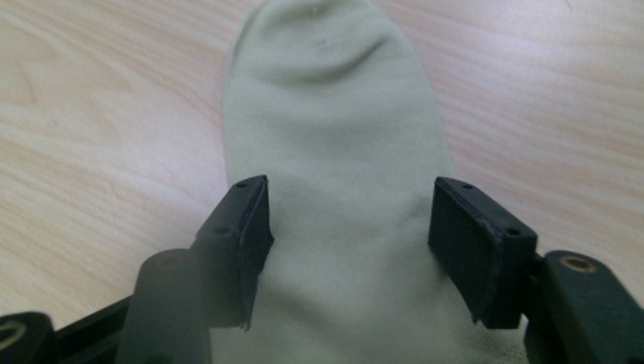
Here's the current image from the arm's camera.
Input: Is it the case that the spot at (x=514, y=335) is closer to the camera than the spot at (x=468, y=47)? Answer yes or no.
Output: Yes
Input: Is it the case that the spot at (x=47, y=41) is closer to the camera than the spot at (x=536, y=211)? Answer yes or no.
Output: No
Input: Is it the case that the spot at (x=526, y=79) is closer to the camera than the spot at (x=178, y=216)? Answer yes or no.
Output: No
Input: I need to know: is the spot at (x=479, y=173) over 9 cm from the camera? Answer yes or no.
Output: Yes
